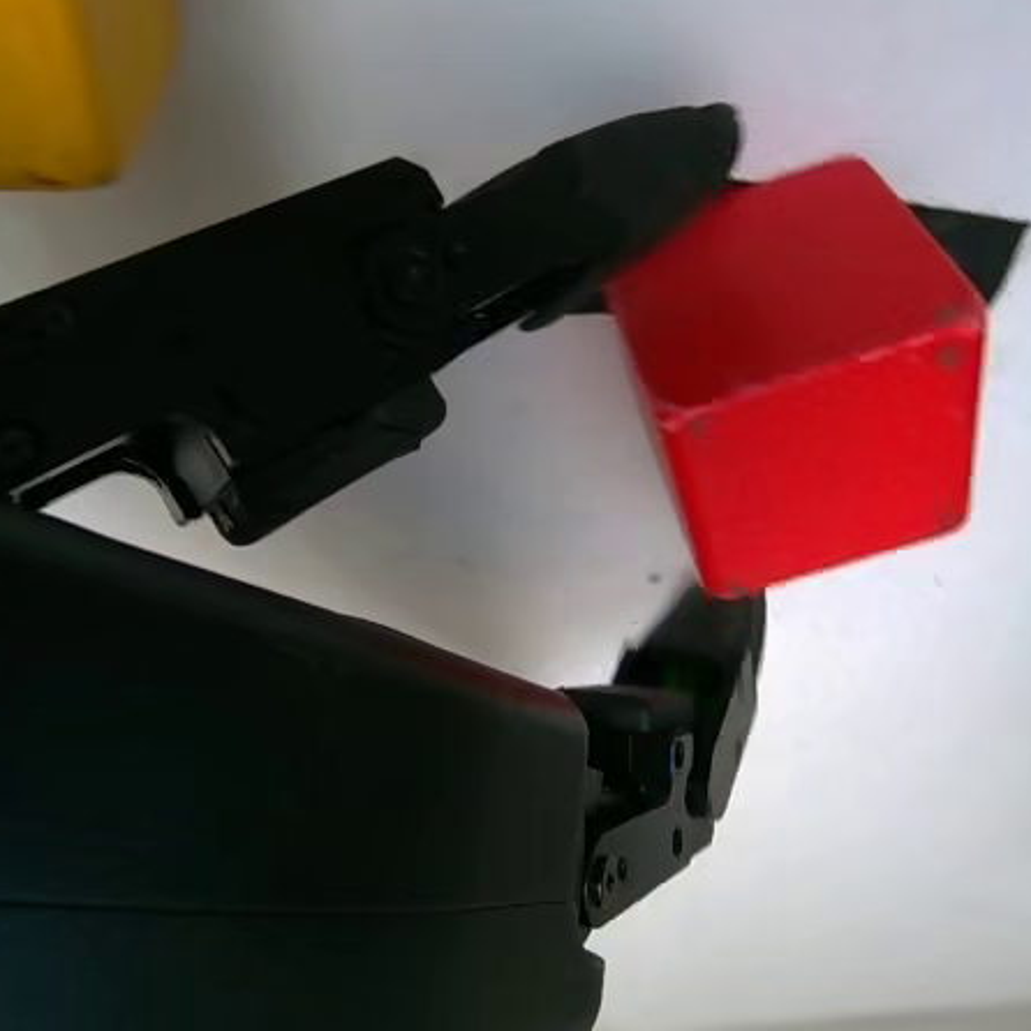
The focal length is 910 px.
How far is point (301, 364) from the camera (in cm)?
8.5
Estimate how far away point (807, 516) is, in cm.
14.4
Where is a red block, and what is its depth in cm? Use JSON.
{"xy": [800, 327], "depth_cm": 12.8}
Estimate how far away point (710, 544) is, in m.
0.147
